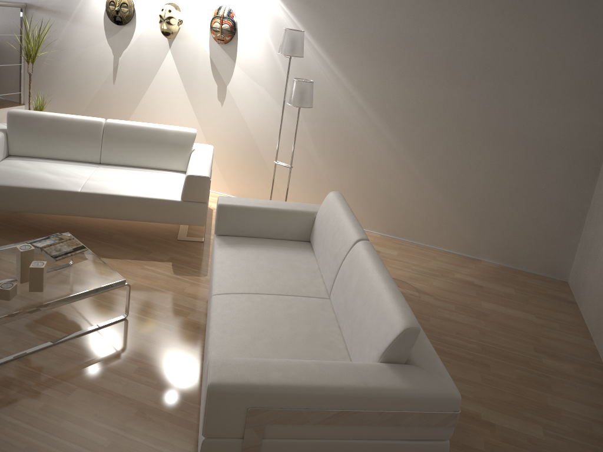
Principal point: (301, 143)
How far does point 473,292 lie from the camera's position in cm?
379

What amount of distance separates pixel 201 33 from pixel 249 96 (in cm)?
74

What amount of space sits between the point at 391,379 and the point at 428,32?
300 centimetres

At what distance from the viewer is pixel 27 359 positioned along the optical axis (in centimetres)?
247

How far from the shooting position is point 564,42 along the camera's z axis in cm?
389

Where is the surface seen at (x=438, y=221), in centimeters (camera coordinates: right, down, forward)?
(118, 67, 443)

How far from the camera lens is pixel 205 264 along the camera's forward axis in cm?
361

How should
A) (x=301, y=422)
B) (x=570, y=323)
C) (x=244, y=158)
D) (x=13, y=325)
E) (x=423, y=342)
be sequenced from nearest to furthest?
(x=301, y=422), (x=423, y=342), (x=13, y=325), (x=570, y=323), (x=244, y=158)

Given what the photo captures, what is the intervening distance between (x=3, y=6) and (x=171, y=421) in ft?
14.5

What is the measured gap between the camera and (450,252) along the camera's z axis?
14.6 feet

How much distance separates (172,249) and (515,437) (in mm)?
2432

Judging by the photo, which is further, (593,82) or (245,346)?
(593,82)

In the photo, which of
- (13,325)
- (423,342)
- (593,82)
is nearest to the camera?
(423,342)

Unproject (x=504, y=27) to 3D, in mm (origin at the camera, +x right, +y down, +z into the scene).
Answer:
(1571, -895, 3993)

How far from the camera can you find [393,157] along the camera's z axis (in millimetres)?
4436

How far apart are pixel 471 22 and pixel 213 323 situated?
3.02 metres

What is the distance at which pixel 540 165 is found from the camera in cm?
410

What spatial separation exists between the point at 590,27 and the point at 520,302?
82.3 inches

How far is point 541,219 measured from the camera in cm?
418

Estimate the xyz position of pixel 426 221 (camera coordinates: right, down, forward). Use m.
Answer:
(1.08, 0.68, 4.46)

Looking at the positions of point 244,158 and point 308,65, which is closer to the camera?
point 308,65

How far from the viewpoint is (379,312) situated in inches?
81.3

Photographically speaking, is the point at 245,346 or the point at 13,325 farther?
the point at 13,325
